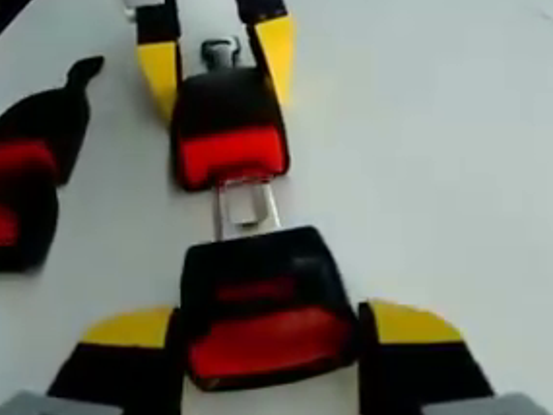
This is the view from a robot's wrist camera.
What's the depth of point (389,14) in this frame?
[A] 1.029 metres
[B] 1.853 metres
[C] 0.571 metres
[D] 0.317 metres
D
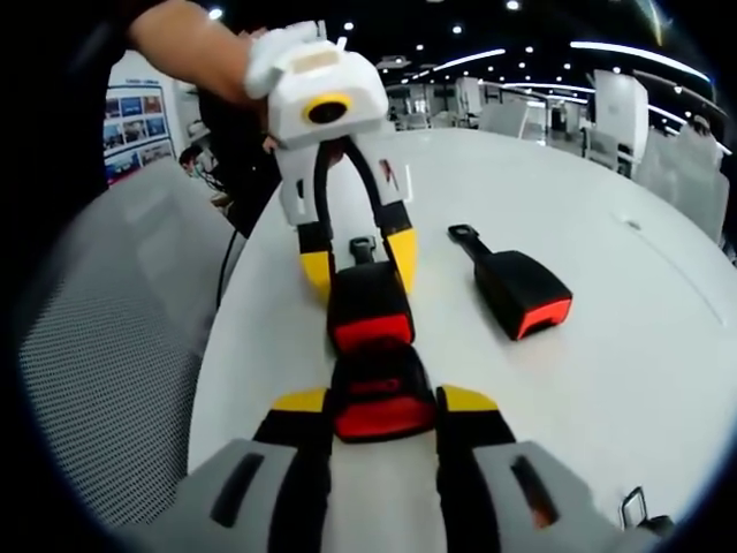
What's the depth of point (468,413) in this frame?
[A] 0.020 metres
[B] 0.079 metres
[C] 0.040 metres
B
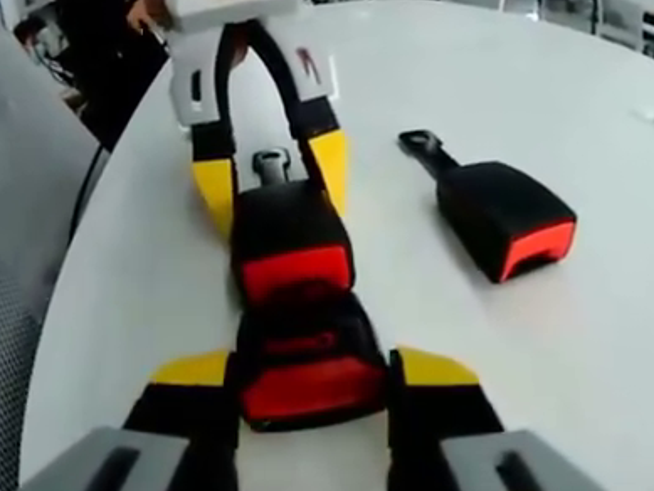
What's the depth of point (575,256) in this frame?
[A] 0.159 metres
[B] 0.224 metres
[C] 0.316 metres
A
